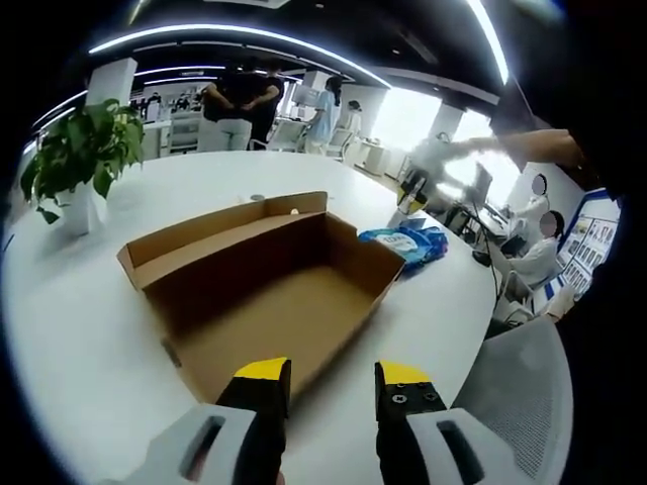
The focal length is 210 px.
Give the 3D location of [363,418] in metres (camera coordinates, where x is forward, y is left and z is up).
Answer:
(0.188, -0.034, -0.173)

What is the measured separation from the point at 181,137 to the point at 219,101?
41.69 inches

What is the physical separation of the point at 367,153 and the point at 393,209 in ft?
12.202

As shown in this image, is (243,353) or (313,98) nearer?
(243,353)

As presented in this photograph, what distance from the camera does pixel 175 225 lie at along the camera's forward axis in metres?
0.267

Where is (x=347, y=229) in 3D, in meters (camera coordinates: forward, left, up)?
(0.324, -0.022, 0.050)

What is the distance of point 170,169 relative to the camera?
537 mm

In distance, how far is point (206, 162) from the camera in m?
0.647

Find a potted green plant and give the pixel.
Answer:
(79,156)

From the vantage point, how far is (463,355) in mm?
293

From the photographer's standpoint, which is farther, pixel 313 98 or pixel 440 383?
pixel 313 98

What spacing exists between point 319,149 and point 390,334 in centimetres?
243.9

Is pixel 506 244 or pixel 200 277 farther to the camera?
pixel 506 244

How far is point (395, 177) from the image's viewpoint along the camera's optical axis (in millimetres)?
4227

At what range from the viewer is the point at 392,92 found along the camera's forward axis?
11.794 feet

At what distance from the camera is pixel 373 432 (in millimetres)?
175

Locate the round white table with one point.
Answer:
(90, 333)

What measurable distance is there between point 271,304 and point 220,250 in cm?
10.2

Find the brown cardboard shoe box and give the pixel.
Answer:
(269,293)

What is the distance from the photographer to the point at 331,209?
571 mm
